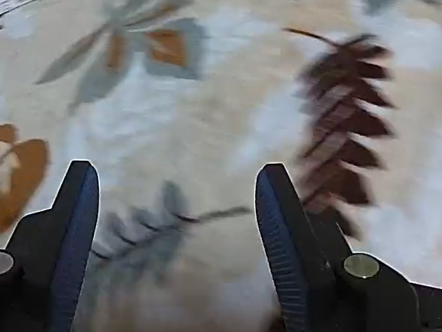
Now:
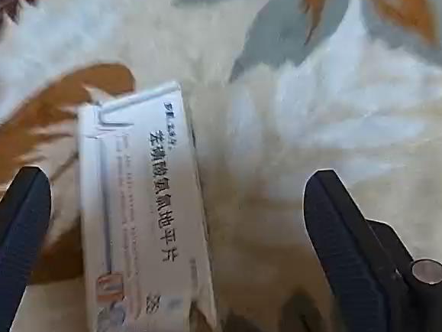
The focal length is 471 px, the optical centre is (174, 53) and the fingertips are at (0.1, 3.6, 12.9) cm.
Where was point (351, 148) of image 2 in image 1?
[133, 133]
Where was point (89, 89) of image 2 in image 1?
out of view
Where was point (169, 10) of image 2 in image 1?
[34, 87]
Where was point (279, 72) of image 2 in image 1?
[94, 104]
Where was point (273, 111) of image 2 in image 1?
[91, 125]
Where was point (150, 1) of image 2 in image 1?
[23, 84]
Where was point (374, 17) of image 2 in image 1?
[149, 61]
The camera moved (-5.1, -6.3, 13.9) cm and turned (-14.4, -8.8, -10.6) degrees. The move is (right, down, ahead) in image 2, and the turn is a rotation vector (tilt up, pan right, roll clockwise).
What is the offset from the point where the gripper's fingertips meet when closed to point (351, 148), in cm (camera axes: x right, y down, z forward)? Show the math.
In image 1: (133, 133)
Lens distortion: too large to triangulate
Depth ~ 17.2 cm
Right of the camera ~ 6.9 cm
Down from the camera ~ 3.7 cm
Offset = (right, down, depth) - fingertips = (6.9, 3.7, 17.2) - (0.1, 3.6, 12.9) = (6.8, 0.1, 4.3) cm
Would the fingertips close on that exact spot? no
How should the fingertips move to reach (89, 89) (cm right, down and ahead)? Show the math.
In image 1: out of view, so can't triangulate
Depth ~ 24.2 cm
Right of the camera = (x - centre x) * depth / focal length = (89 - 174) * 24.2 / 471 = -4.4 cm
Down from the camera = (y - centre y) * depth / focal length = (89 - 53) * 24.2 / 471 = 1.8 cm
Offset = (right, down, depth) - fingertips = (-4.4, 1.8, 24.2) - (0.1, 3.6, 12.9) = (-4.5, -1.8, 11.3) cm
Would the fingertips close on that exact spot? no
